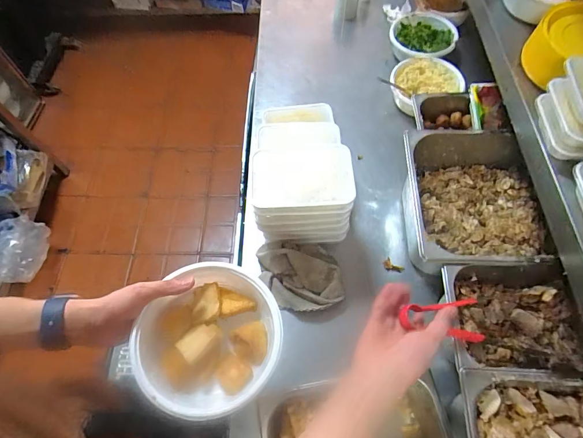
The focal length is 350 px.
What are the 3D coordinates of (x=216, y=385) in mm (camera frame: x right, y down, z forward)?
(-91, 202, 420)

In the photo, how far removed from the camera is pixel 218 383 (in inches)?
16.57

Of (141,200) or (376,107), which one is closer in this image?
(376,107)

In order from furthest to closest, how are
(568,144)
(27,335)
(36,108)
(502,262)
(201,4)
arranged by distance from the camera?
1. (201,4)
2. (36,108)
3. (502,262)
4. (568,144)
5. (27,335)

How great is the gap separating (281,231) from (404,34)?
2.258ft

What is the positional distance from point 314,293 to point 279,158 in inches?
9.73

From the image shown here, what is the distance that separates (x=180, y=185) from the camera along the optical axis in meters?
1.769

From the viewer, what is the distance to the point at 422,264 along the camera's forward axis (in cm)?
65.4

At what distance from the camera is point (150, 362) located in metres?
0.416

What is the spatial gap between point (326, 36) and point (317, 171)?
27.14 inches

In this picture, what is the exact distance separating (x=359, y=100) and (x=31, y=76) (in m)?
2.071

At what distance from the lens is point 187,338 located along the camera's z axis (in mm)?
426

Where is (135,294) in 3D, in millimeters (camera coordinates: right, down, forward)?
(-177, 85, 393)

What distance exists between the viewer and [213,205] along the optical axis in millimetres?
1693

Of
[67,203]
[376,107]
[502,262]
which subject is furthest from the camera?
[67,203]

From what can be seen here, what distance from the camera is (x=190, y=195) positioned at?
5.711ft

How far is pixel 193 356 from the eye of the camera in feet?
1.350

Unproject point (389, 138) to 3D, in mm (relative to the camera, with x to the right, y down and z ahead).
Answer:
(247, -201, 869)

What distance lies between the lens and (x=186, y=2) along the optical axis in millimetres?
2205

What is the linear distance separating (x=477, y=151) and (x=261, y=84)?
58.7cm

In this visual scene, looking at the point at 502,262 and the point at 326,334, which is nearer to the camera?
the point at 502,262

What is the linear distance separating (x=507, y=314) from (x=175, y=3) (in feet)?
8.043

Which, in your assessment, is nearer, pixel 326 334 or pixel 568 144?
pixel 568 144
